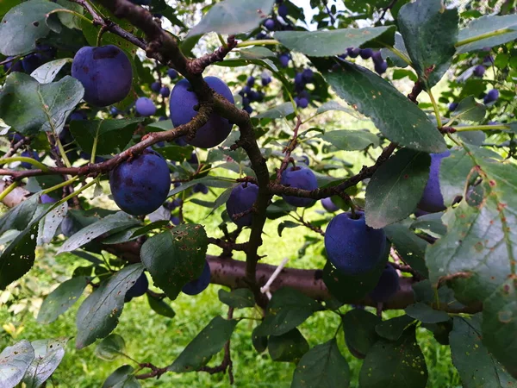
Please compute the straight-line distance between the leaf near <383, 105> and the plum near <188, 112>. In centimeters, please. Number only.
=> 11.0
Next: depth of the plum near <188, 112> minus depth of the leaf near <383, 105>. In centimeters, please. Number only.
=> 5.0
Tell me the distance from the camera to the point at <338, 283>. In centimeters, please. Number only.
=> 49.8
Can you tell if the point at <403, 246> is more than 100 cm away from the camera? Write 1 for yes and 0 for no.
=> 0
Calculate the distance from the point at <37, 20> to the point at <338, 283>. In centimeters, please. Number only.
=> 27.1
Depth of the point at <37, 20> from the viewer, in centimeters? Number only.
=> 40.7
